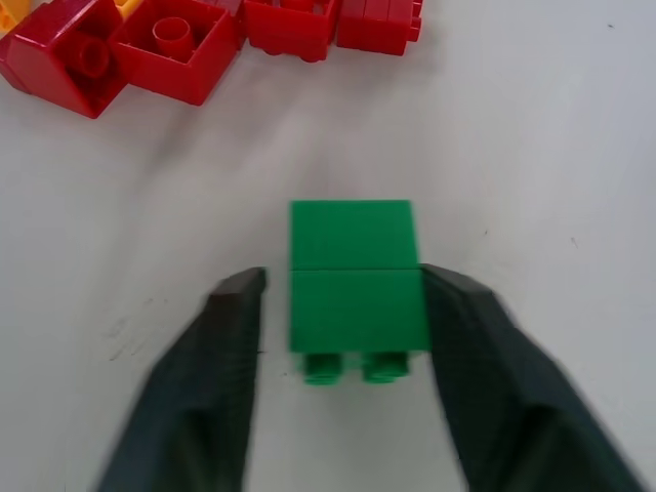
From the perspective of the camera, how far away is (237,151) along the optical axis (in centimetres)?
14.4

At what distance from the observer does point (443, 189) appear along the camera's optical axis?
0.459 ft

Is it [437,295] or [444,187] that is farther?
[444,187]

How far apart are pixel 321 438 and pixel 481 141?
11.6 cm

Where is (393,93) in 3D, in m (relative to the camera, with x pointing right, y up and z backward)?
(0.028, 0.059, -0.158)

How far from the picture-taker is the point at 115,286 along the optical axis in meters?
0.123

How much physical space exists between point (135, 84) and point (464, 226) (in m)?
0.130

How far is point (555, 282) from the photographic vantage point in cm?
12.7

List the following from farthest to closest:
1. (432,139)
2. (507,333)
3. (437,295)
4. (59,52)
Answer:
1. (432,139)
2. (59,52)
3. (437,295)
4. (507,333)

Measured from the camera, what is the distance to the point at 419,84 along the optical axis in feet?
0.527

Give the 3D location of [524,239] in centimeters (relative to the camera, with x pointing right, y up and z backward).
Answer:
(6.7, 0.1, -13.2)

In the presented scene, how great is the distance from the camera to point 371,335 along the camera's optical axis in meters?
0.091

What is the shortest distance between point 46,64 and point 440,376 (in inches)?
5.61

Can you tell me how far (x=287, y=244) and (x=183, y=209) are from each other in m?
0.037

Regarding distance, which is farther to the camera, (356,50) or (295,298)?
(356,50)

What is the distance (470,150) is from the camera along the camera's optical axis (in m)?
0.148

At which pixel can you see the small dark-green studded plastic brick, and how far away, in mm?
(357, 277), 97 mm

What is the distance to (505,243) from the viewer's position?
131mm
